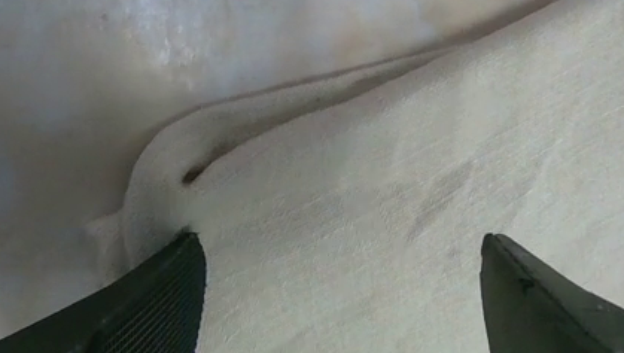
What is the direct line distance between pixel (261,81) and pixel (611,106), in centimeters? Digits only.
16.3
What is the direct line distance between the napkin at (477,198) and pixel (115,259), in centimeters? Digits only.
12.2
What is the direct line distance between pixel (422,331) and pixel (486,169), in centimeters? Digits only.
6.0
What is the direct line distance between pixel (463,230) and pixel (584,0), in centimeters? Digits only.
9.1
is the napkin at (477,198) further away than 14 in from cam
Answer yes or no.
No.
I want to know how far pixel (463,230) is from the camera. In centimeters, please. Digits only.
21.6
